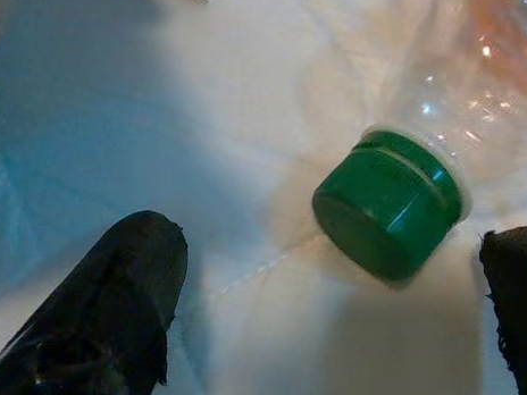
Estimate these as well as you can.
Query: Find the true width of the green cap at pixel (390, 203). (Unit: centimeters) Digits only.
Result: 2.9
